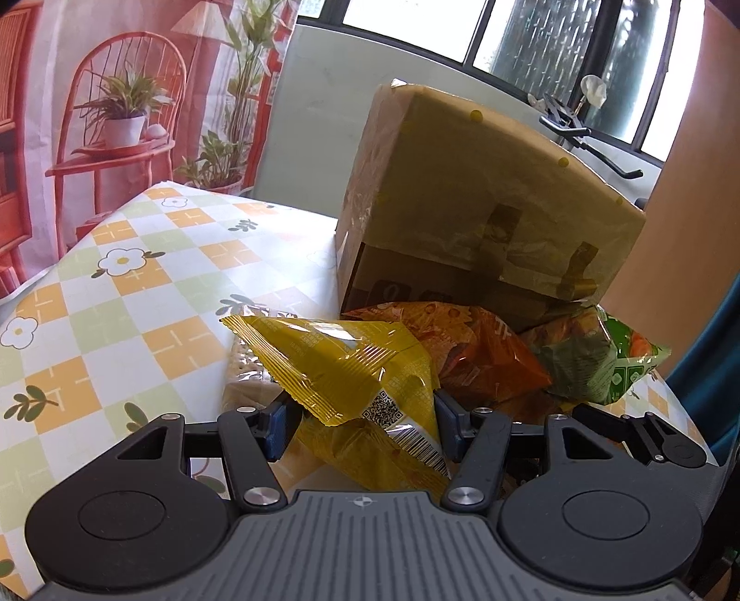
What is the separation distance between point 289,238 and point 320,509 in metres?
0.358

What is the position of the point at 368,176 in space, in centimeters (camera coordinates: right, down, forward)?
(0.3, -10.8, 26.2)

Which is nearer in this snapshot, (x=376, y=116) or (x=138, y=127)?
(x=376, y=116)

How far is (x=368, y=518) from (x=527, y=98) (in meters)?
1.959

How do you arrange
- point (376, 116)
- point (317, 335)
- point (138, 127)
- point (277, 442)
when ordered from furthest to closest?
1. point (138, 127)
2. point (376, 116)
3. point (317, 335)
4. point (277, 442)

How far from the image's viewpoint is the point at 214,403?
0.190 m

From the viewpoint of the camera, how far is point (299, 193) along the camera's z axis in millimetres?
1576

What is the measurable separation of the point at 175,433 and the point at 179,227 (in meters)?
0.325

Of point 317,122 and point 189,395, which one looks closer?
point 189,395

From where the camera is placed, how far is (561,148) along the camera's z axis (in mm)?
212

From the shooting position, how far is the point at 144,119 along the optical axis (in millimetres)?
642

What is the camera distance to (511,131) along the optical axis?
0.201 metres

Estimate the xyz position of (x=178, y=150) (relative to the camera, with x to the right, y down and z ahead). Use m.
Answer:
(-0.536, -0.466, 0.818)

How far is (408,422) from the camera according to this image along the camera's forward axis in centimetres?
12.3

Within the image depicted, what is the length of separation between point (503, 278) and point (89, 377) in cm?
31.6

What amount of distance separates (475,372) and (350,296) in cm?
11.4

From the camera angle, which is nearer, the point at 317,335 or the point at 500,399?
the point at 317,335

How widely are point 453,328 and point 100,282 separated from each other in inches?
11.31

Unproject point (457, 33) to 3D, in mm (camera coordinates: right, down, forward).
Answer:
(465, -1385, 1269)

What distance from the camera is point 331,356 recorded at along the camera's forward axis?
5.06 inches

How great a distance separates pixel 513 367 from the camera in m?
0.224

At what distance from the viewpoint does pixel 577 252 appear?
0.263 meters

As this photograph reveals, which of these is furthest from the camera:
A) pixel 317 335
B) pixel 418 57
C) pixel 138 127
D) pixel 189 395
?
pixel 418 57
